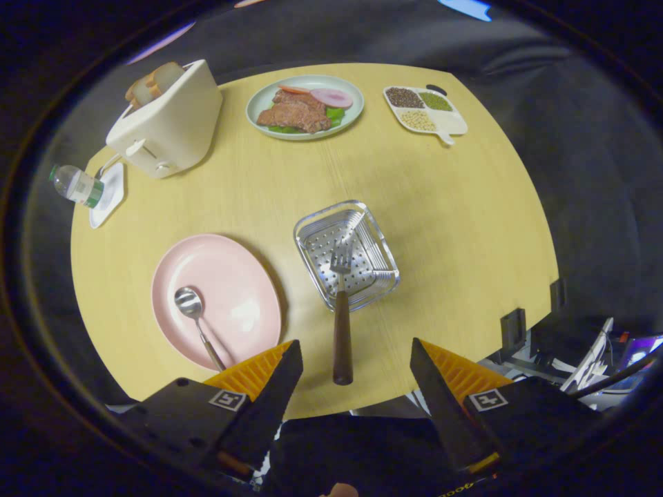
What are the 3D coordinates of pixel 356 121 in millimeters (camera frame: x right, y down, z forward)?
(36, -262, 344)

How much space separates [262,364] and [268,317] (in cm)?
17.9

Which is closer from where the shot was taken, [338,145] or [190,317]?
[190,317]

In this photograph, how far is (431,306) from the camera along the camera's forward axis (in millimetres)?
304

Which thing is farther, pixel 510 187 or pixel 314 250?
pixel 510 187

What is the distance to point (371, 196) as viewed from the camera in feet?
1.065

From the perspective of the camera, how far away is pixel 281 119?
0.297 m

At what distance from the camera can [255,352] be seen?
0.270m

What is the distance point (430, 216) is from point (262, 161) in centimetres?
28.1

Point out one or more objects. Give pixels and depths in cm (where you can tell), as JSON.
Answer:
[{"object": "cream toaster", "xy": [169, 128]}, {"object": "spoon", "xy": [194, 314], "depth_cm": 26.5}, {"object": "wire cutlery holder", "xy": [379, 238]}, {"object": "small white dish", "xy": [109, 197]}, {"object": "fork", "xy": [342, 318], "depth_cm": 17.1}, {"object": "pink plate", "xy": [238, 314], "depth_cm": 27.9}]

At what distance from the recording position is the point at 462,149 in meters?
0.358

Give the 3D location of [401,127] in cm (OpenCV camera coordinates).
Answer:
(12.0, -26.2, 35.1)

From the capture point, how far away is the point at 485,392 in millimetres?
56

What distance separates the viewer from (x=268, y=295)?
279 mm

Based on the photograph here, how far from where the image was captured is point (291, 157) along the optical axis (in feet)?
1.059

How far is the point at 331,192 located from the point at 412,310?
0.229 metres

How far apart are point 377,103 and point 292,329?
1.574 ft

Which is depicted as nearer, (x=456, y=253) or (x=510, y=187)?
(x=456, y=253)
